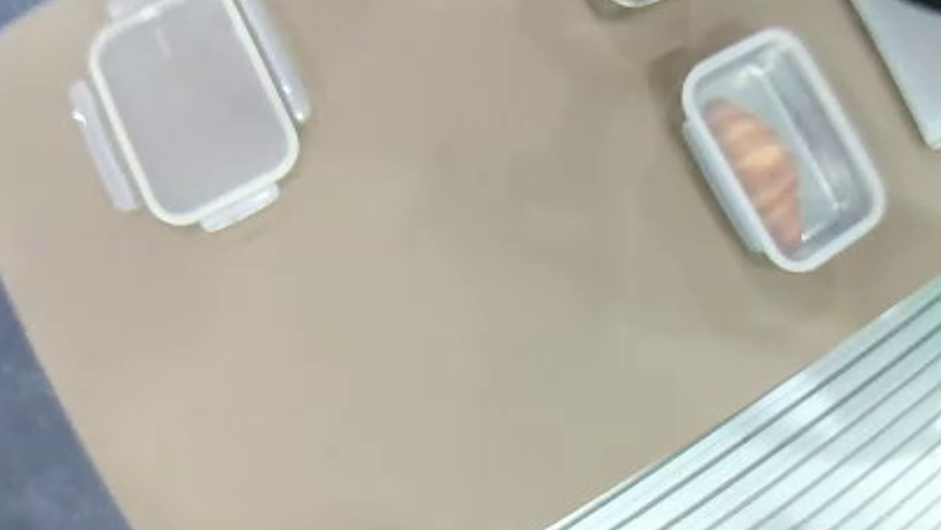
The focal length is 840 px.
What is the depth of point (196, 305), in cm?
62.4
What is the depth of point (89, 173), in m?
0.606
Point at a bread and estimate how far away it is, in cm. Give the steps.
Position in the image: (763, 163)
Edge pixels: (726, 101), (803, 234)
Size in pixels = sqrt((803 - 726)^2 + (234 - 101)^2) = 154 px
Real size ≈ 13.5 cm
Distance from the camera = focal length * real size / size in pixels = 840 * 13.5 / 154 = 73.6 cm
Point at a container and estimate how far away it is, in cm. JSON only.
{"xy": [767, 75], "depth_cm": 71.1}
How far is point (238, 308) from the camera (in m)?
0.631
